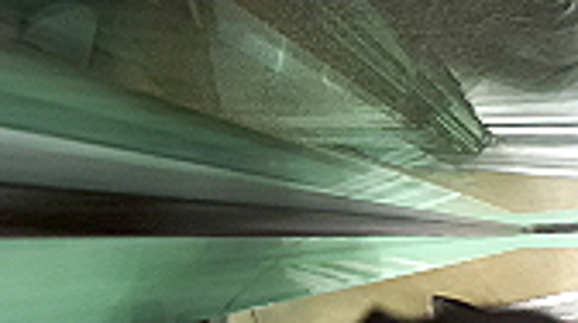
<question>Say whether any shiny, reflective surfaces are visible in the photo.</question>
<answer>Yes, there are shiny, reflective surfaces in view.</answer>
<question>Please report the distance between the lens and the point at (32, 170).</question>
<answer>9.9 cm.</answer>
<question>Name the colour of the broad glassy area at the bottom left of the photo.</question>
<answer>Pale green</answer>
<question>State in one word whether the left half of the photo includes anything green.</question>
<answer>Yes</answer>
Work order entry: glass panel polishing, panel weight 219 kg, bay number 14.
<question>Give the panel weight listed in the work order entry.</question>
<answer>The panel weight listed is 219 kg.</answer>
